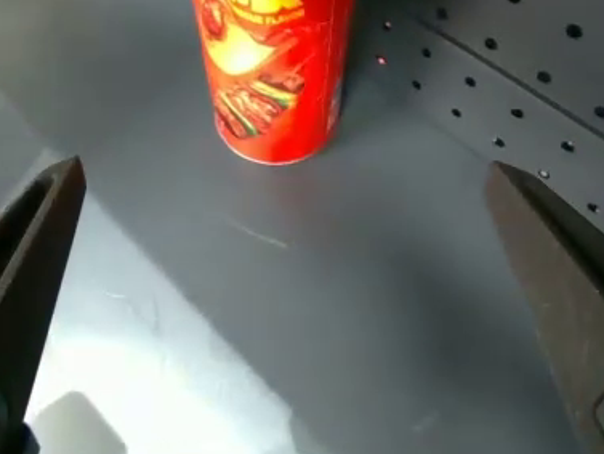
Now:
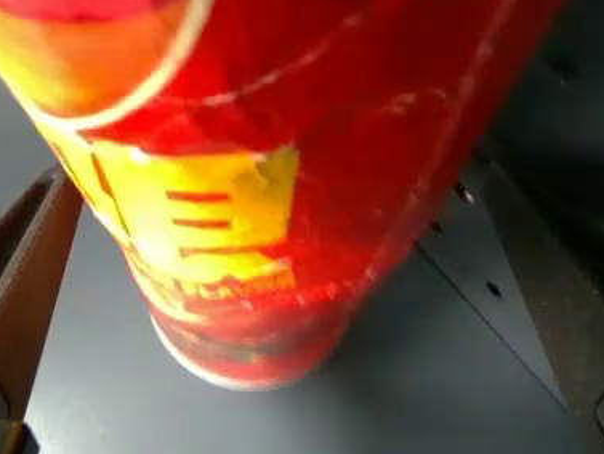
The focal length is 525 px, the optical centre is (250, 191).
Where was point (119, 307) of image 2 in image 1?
[203, 141]
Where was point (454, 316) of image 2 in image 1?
[408, 112]
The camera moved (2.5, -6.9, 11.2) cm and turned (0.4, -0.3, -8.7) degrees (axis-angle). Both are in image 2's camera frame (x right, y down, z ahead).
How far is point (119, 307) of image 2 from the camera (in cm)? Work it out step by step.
In image 1: (203, 141)
Lens distortion: small
With the camera's turn undone = (203, 141) rotated by (-0.4, 0.3, 8.7) degrees = (214, 138)
Parallax in y = 138 − 307 = -169 px
Pixels from centre = 138 − 191 = -53 px
Depth = (focal length × move down − pixels from centre × move ahead) / parallax = (525 × (-6.9) − (-53) × 11.2) / (-169) = (-3622.5 − (-593.6)) / (-169) = -3028.9 / (-169) = 17.9 cm
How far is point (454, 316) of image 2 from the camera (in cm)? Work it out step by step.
In image 1: (408, 112)
Lens distortion: small
With the camera's turn undone = (408, 112) rotated by (-0.4, 0.3, 8.7) degrees = (421, 141)
Parallax in y = 141 − 316 = -175 px
Pixels from centre = 141 − 191 = -50 px
Depth = (focal length × move down − pixels from centre × move ahead) / parallax = (525 × (-6.9) − (-50) × 11.2) / (-175) = (-3622.5 − (-560)) / (-175) = -3062.5 / (-175) = 17.5 cm
